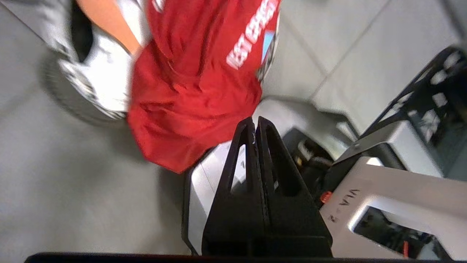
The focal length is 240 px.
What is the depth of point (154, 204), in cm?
67.0
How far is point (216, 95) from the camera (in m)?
0.368
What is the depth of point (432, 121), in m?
0.416
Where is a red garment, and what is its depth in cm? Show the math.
Position in the image: (197, 88)
Edge pixels: (134, 66), (261, 93)
Size in pixels = sqrt((261 - 134)^2 + (93 - 66)^2) = 130 px
Real size ≈ 20.2 cm
Distance = focal length * real size / size in pixels = 240 * 20.2 / 130 = 37.3 cm
